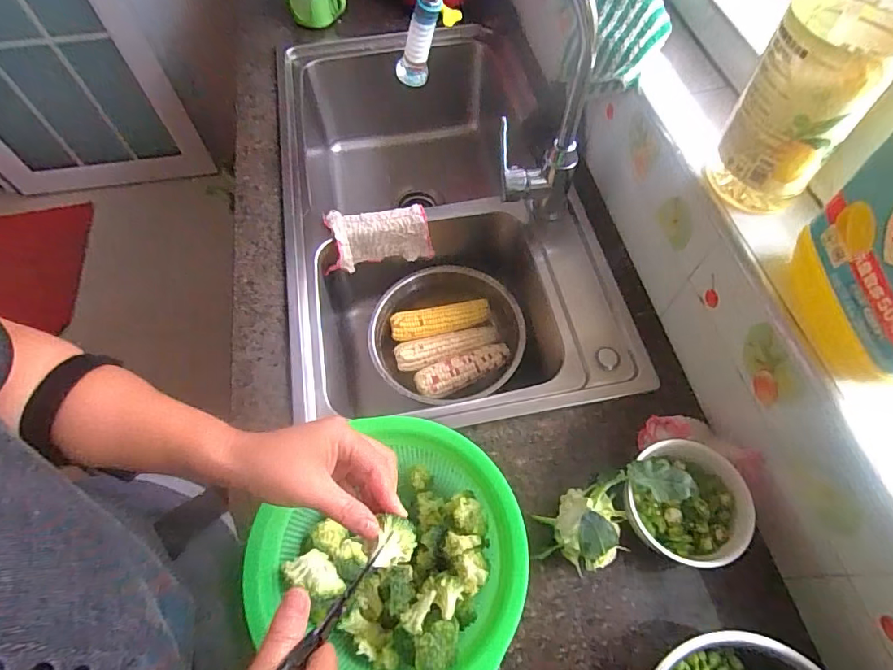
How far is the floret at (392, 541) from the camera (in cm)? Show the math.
Endpoints: (389, 514), (389, 567)
Actual size ≈ 3.8 cm
Apparent size = 567 - 514 = 53 px
Focal length ≈ 480 px
Depth = focal length × actual size / apparent size = 480 × 3.8 / 53 = 34.4 cm
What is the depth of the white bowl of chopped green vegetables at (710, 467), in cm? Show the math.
Endpoints: (624, 505), (755, 506)
Actual size ≈ 12.6 cm
Apparent size = √((755 - 624)² + (506 - 505)²) = 131 px
Depth = focal length × actual size / apparent size = 480 × 12.6 / 131 = 46.2 cm
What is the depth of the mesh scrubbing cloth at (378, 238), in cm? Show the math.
Endpoints: (329, 268), (433, 255)
Actual size ≈ 15.6 cm
Apparent size = √((433 - 329)² + (268 - 255)²) = 105 px
Depth = focal length × actual size / apparent size = 480 × 15.6 / 105 = 71.3 cm
